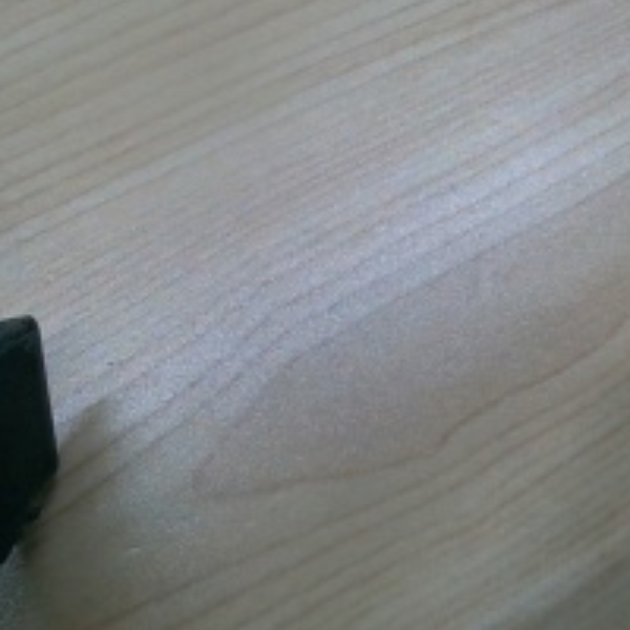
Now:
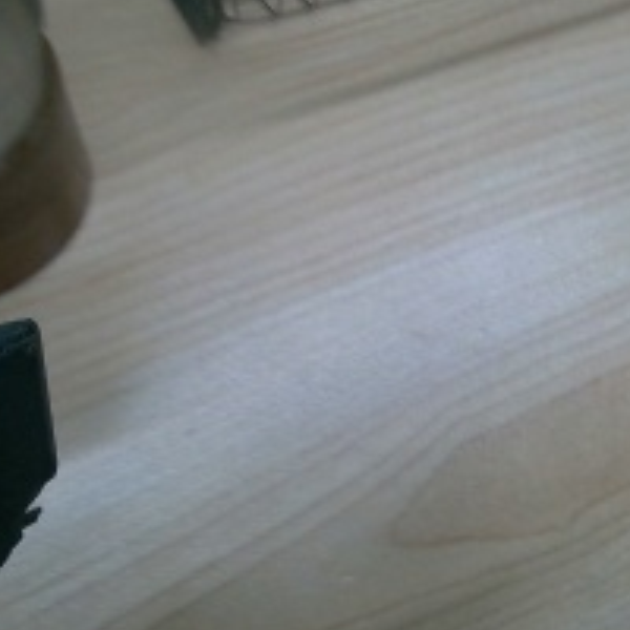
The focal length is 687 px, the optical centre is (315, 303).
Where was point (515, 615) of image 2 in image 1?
[359, 577]
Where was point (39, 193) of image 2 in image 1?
out of view
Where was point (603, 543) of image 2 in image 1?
[481, 468]
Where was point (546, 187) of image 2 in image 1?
[417, 20]
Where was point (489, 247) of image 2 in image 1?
[340, 101]
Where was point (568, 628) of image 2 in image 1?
[432, 587]
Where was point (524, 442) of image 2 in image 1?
[379, 346]
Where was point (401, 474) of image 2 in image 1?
[212, 404]
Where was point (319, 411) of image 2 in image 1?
[106, 332]
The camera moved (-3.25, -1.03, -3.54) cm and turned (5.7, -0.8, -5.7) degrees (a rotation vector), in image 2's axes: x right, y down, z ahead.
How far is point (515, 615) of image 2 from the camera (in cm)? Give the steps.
Match in image 1: (359, 577)
Lens distortion: small
Corrected for the turn = (359, 577) rotated by (-5.7, 0.8, 5.7) degrees = (339, 664)
Shift in x = 339 - 515 = -176 px
Pixels from centre = 339 - 315 = 24 px
Depth = (focal length · move right - pixels from centre · move ahead) / shift = (687 · (-3.25) - 24 · (-3.54)) / (-176) = (-2232.75 - (-84.96)) / (-176) = -2147.79 / (-176) = 12.2 cm
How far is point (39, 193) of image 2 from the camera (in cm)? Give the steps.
Match in image 1: out of view, so can't triangulate
Estimated depth ≈ 14.5 cm
